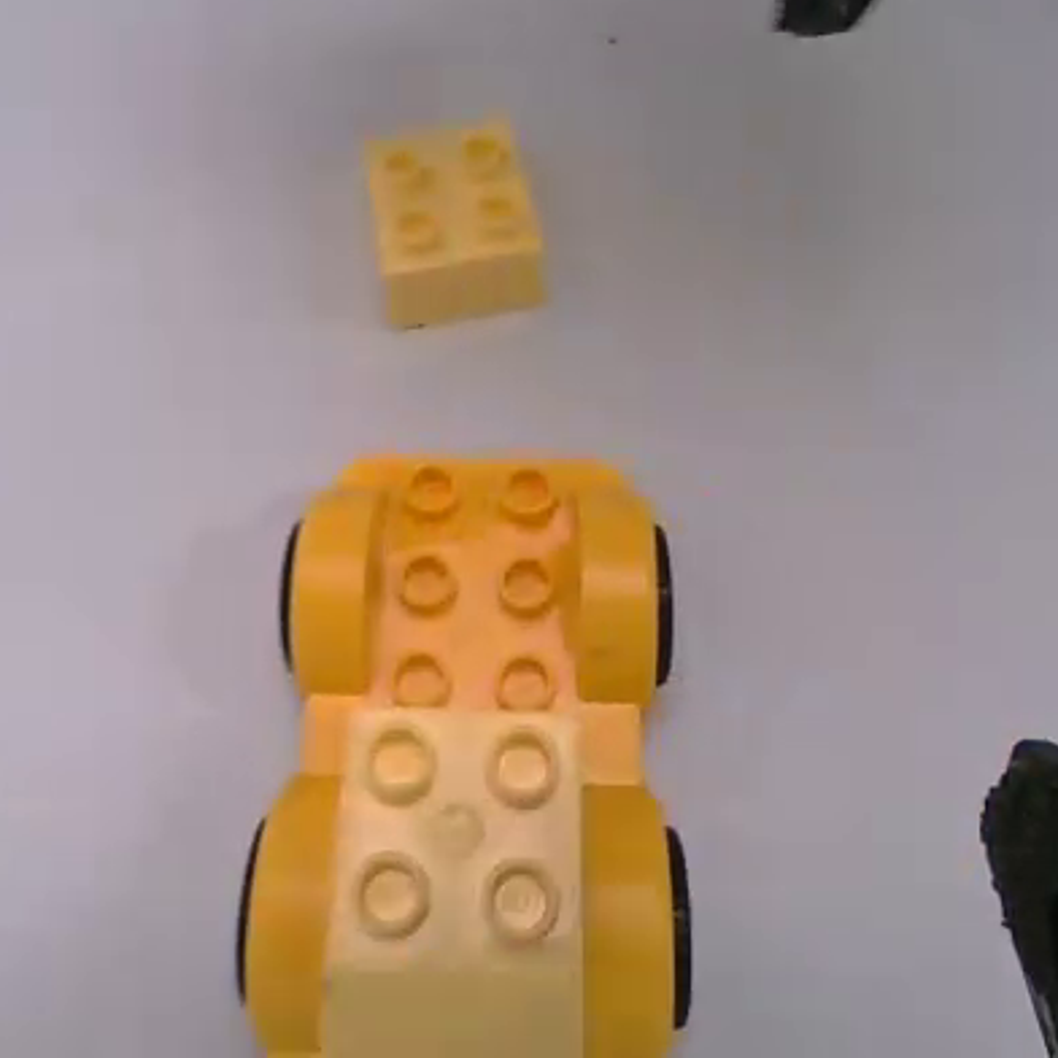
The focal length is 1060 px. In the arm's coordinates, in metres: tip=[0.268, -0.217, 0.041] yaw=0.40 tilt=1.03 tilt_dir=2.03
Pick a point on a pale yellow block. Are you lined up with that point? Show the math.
Pale yellow block: pixel (454, 937)
Where the gripper would land if lowered straight down: (504, 880)
Error right in the image ≈ -0.006 m
Error up in the image ≈ -0.007 m
Image right, in the arm's axes = (cos(yaw), sin(yaw)) = (cos(0.40), sin(0.40)) = (0.921, 0.389)
Image up, in the arm's axes = (-sin(yaw), cos(yaw)) = (-0.389, 0.921)
Move = error right × image right + error up × image up = -0.006 × (0.921, 0.389) + (-0.007) × (-0.389, 0.921) = (-0.003, -0.009) m
Target = tip + move = (0.268, -0.217) + (-0.003, -0.009) = (0.265, -0.226) m
Length of the move = √((-0.003)² + (-0.009)²) = 0.009 m
Lined up (within 0.02 m)? 0.009 < 0.02, so yes
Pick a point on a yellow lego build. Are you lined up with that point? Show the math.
Yellow lego build: pixel (454, 214)
Where the gripper would land if lowered straight down: (504, 880)
Error right in the image ≈ -0.008 m
Error up in the image ≈ 0.126 m
Image right, in the arm's axes = (cos(yaw), sin(yaw)) = (cos(0.40), sin(0.40)) = (0.921, 0.389)
Image up, in the arm's axes = (-sin(yaw), cos(yaw)) = (-0.389, 0.921)
Move = error right × image right + error up × image up = -0.008 × (0.921, 0.389) + 0.126 × (-0.389, 0.921) = (-0.056, 0.113) m
Target = tip + move = (0.268, -0.217) + (-0.056, 0.113) = (0.212, -0.104) m
Length of the move = √((-0.056)² + 0.113²) = 0.126 m
Lined up (within 0.02 m)? 0.126 ≥ 0.02, so no
